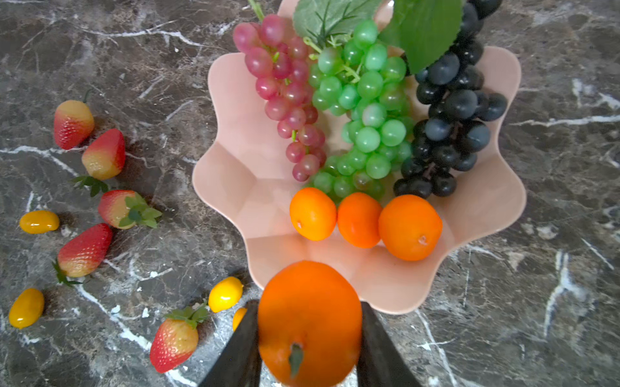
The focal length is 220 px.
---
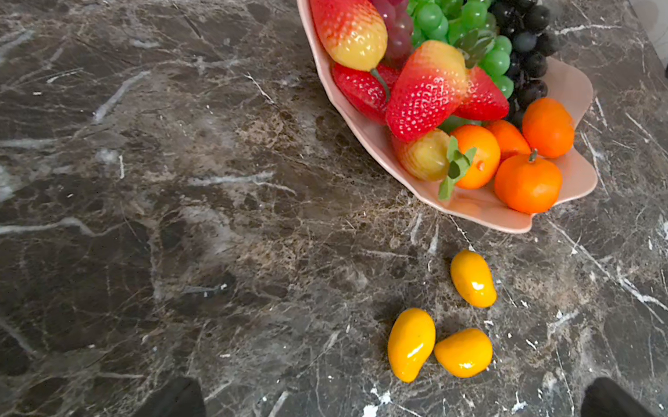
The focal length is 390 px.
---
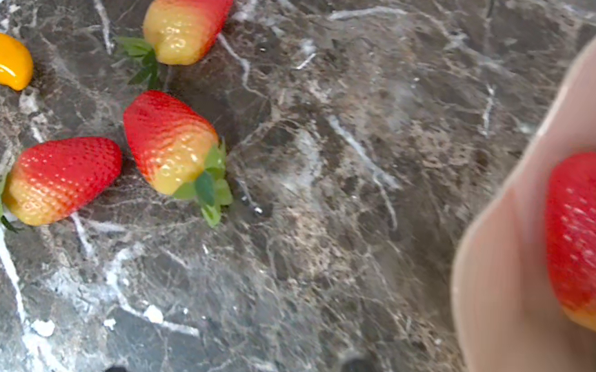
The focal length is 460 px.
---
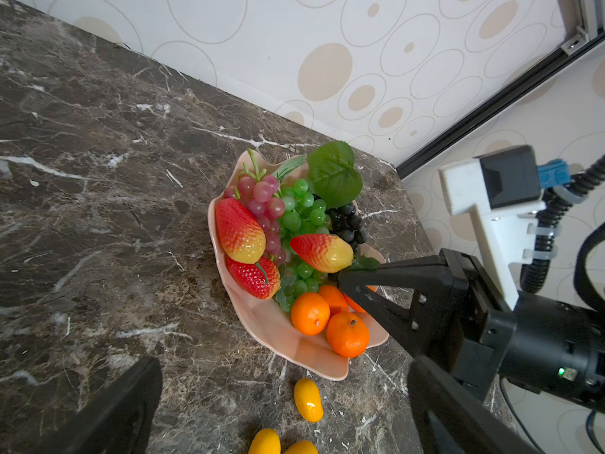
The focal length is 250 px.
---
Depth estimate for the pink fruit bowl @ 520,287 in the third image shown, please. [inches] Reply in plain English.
That's 7.6 inches.
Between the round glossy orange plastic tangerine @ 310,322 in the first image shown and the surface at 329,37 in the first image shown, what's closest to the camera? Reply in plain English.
The nearer one is the round glossy orange plastic tangerine @ 310,322 in the first image shown.
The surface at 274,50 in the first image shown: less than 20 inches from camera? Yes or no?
yes
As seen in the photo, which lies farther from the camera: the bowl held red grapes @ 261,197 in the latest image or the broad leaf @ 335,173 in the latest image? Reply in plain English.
The broad leaf is deeper.
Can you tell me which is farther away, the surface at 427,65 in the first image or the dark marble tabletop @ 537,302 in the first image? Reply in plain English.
That's the dark marble tabletop @ 537,302 in the first image.
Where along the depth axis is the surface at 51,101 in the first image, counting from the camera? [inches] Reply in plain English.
Its depth is about 12.1 inches.
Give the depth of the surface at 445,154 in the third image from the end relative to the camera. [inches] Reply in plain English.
Close to 8.8 inches.
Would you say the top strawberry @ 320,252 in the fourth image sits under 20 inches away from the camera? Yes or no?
yes
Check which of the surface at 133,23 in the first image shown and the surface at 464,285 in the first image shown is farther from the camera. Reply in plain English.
The surface at 133,23 in the first image shown is more distant.
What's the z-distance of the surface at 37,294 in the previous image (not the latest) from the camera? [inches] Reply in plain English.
The depth is 9.2 inches.
